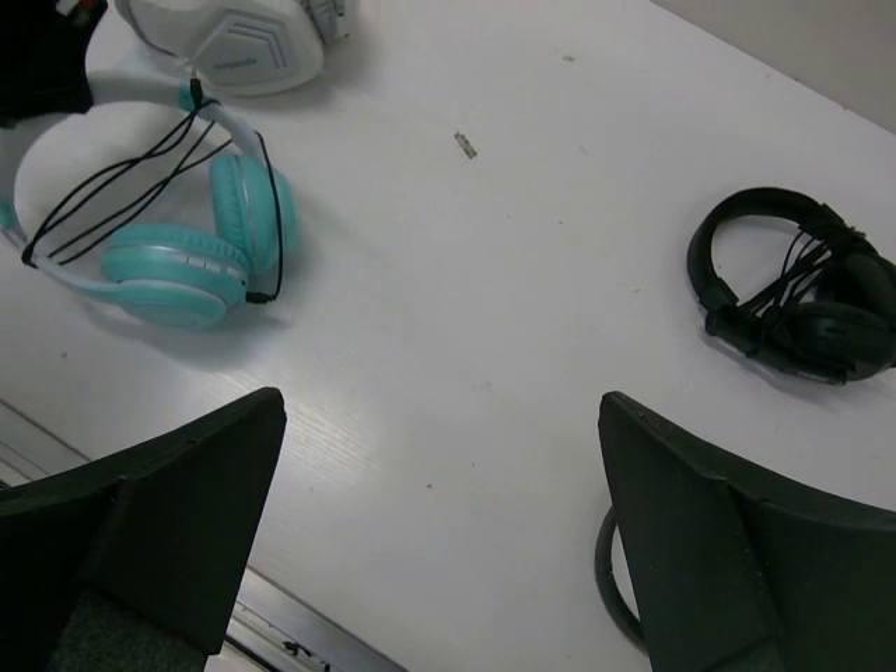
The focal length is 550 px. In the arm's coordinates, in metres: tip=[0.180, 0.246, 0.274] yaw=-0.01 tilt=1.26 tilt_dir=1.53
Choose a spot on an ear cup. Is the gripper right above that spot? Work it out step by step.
Ear cup: pixel (182, 276)
Where the gripper would land: (414, 498)
Offset right in the image: about -0.152 m
Offset up in the image: about 0.122 m
Image right, in the arm's axes = (cos(yaw), sin(yaw)) = (cos(-0.01), sin(-0.01)) = (1.000, -0.010)
Image up, in the arm's axes = (-sin(yaw), cos(yaw)) = (0.010, 1.000)
Move = offset right * image right + offset up * image up = -0.152 * (1.000, -0.010) + 0.122 * (0.010, 1.000) = (-0.151, 0.124) m
New position = tip + move = (0.180, 0.246) + (-0.151, 0.124) = (0.029, 0.370) m
Distance to move = sqrt((-0.151)^2 + 0.124^2) = 0.195 m
Lined up (within 0.02 m)? 0.195 >= 0.02, so no
